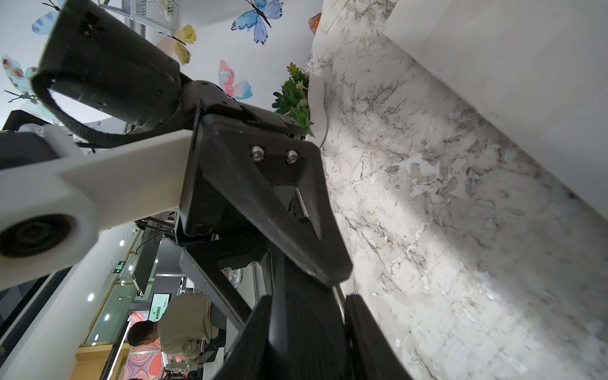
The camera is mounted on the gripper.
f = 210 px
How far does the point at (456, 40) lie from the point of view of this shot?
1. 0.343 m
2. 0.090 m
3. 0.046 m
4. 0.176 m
4.

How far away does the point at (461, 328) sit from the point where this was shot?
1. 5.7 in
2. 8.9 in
1.

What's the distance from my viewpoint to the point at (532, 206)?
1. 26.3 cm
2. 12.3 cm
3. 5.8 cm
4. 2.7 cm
2.

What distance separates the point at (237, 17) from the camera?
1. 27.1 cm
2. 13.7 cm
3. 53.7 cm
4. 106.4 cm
3.

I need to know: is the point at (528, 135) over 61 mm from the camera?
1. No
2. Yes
2.

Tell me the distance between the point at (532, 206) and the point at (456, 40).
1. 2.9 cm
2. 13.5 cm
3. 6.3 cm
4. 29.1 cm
2.

